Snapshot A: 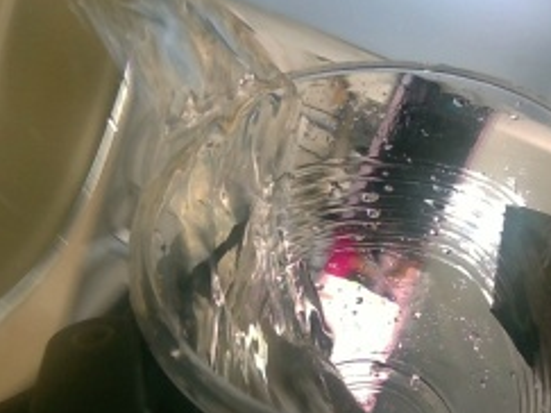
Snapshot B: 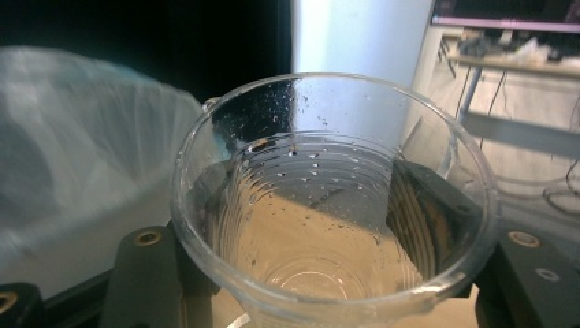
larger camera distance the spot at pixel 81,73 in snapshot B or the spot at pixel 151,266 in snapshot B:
spot at pixel 81,73 in snapshot B
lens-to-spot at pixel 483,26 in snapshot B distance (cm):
139
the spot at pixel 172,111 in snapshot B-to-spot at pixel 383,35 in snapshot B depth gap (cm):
127
